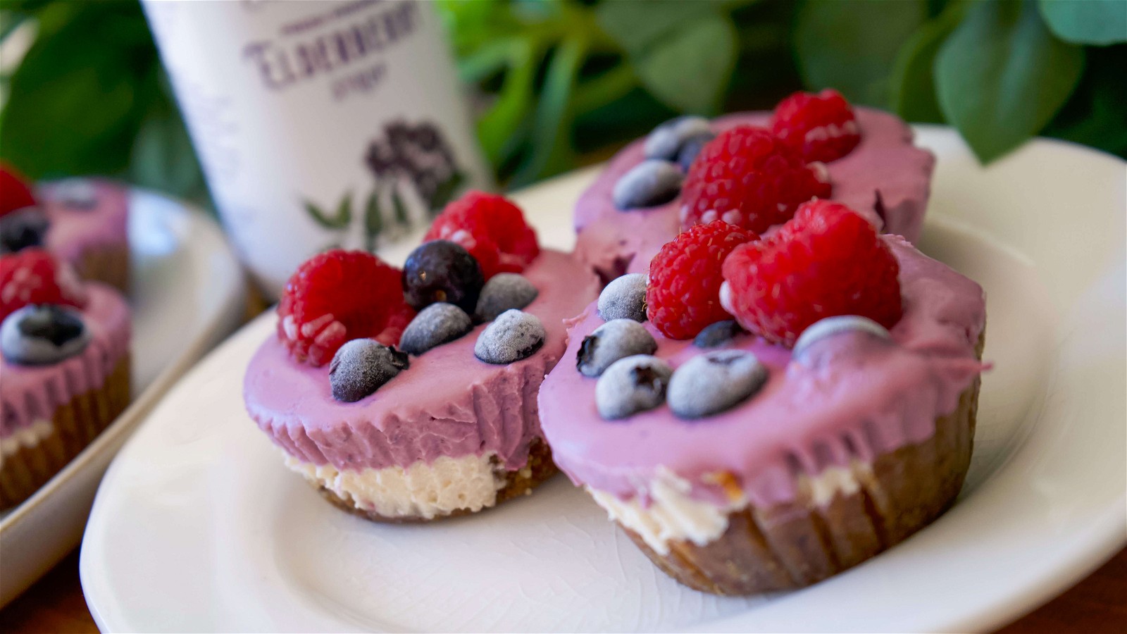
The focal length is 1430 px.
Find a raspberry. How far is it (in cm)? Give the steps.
Pixel: (813, 275)
Edges: (720, 294), (894, 257)
Size in pixels = sqrt((894 - 720)^2 + (294 - 257)^2) = 178 px
Real size: about 2.5 cm
Distance = focal length * real size / size in pixels = 1430 * 2.5 / 178 = 20.1 cm
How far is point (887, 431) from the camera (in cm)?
19.2
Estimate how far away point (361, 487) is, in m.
0.257
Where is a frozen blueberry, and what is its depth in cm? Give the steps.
Pixel: (834, 330)
Edges: (794, 342), (879, 324)
Size in pixels = sqrt((879 - 794)^2 + (342 - 324)^2) = 87 px
Real size: about 1.2 cm
Distance = focal length * real size / size in pixels = 1430 * 1.2 / 87 = 19.7 cm
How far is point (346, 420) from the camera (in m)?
0.240
